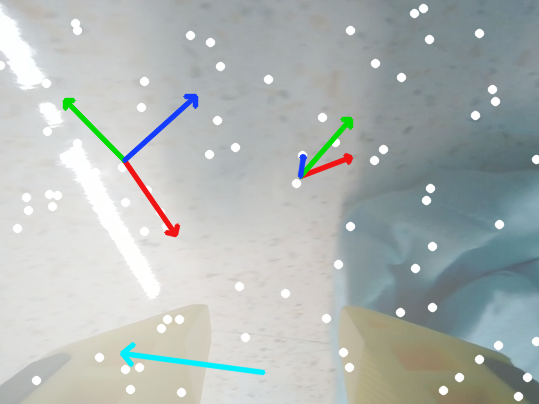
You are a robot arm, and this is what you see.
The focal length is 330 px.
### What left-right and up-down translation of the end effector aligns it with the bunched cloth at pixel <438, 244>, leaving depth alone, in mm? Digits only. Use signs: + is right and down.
(51, -15)

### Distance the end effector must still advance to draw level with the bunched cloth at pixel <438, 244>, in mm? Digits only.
17

